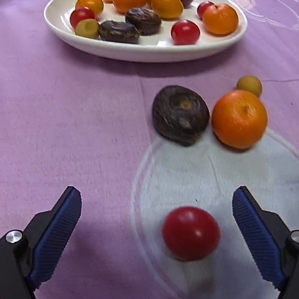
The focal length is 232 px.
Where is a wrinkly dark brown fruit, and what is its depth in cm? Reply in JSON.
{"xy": [180, 115], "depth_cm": 16.1}
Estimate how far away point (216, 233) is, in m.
0.12
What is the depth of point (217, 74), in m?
0.23
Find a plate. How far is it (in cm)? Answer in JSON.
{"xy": [144, 52], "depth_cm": 18.3}
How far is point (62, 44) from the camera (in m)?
0.24
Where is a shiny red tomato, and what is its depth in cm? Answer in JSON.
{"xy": [190, 233], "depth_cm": 11.1}
